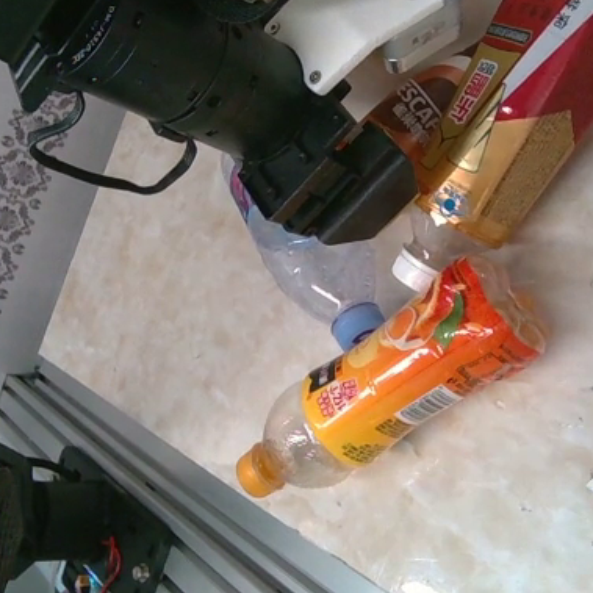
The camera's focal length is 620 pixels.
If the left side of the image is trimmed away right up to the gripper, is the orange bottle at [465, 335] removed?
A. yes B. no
B
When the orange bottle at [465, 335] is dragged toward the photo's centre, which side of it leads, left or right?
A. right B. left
B
